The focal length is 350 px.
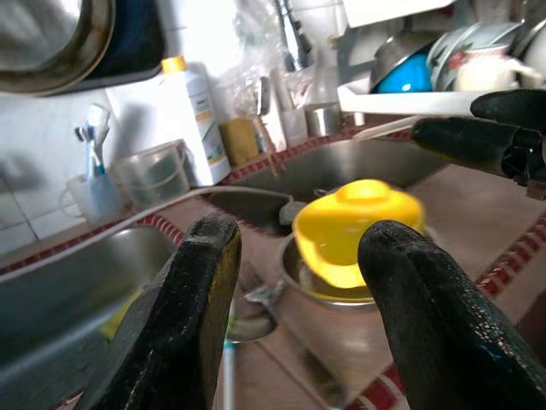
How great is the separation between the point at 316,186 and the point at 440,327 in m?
0.744

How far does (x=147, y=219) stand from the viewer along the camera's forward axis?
568 millimetres

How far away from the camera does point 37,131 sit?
1.792 ft

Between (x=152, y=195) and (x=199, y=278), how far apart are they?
53.3 centimetres

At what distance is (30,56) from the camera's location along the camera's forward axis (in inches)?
18.43

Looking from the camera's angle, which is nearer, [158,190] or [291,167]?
[158,190]

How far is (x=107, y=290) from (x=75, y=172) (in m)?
0.209

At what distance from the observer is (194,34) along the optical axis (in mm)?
658

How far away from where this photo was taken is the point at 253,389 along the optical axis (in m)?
0.236

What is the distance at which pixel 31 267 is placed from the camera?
504 mm

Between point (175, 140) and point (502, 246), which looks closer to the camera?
point (502, 246)

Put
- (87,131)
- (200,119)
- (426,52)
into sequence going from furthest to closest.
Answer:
(426,52) > (200,119) > (87,131)

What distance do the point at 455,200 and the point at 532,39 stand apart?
1.247 ft

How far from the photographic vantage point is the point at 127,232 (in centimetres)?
56.4

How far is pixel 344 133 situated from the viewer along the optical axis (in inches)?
31.79

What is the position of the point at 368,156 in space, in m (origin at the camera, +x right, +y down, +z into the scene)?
(0.211, -0.105, 0.771)

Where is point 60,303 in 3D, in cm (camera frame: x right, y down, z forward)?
(-33.6, 15.7, 53.8)

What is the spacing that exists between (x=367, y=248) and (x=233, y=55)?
68.1 cm

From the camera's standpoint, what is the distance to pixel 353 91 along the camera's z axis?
0.830 m

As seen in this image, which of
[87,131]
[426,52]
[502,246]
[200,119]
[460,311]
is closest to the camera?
[460,311]

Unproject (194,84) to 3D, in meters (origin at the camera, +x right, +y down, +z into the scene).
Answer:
(-0.136, -0.201, 0.585)

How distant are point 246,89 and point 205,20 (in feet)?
0.513

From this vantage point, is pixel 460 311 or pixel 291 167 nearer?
pixel 460 311
